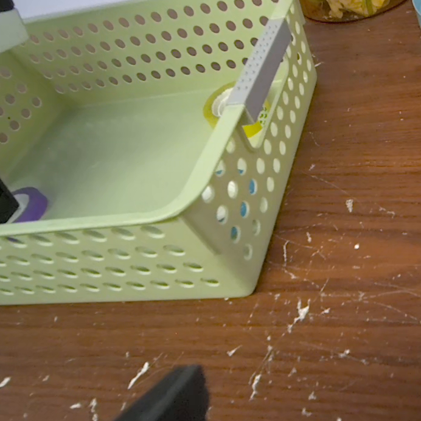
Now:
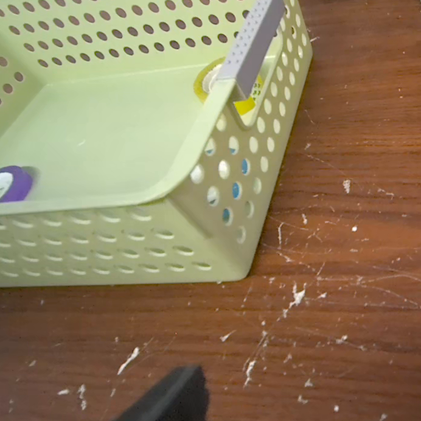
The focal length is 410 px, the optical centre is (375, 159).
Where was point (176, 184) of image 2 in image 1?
[188, 203]
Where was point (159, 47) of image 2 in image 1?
[170, 73]
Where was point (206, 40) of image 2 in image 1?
[215, 66]
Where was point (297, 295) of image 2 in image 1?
[302, 311]
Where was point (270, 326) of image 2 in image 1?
[275, 341]
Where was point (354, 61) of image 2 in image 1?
[357, 85]
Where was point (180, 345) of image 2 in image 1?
[188, 359]
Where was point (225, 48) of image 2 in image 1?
[234, 74]
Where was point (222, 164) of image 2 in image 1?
[231, 184]
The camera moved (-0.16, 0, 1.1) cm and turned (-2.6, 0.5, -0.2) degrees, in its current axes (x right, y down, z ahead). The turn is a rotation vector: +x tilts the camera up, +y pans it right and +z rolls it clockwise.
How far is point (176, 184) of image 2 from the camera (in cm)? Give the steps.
Match in image 1: (188, 203)
Lens distortion: small
With the camera's turn undone = (188, 203) rotated by (2.6, -0.5, 0.2) degrees = (184, 184)
Disparity in x = 184 - 176 = 8 px, too small to triangulate
Depth ≈ 16.0 cm
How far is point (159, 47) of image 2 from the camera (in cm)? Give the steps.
Match in image 1: (170, 73)
Lens distortion: small, but non-square pixels can throw off triangulation
Depth ≈ 35.9 cm
